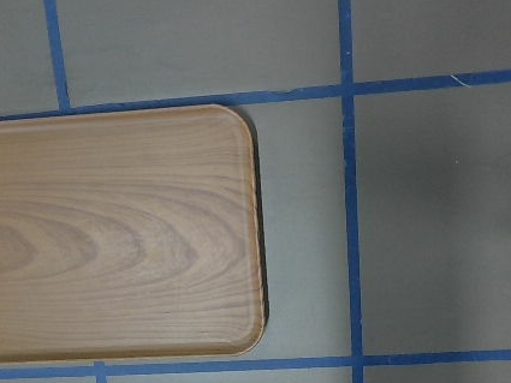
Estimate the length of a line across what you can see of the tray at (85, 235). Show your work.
True span ≈ 22.7 cm
Opposite edges: (77, 115), (96, 358)
Span in the image = √((96 - 77)² + (358 - 115)²) = 244 px
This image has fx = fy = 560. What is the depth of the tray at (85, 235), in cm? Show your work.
Depth = focal length · true span / span in the image = 560 · 22.7 / 244 = 52.1 cm
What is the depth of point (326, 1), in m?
0.453
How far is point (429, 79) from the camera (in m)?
0.458
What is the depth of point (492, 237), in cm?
48.0
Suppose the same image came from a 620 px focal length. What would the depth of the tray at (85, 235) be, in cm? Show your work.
Depth = focal length · true span / span in the image = 620 · 22.7 / 244 = 57.7 cm
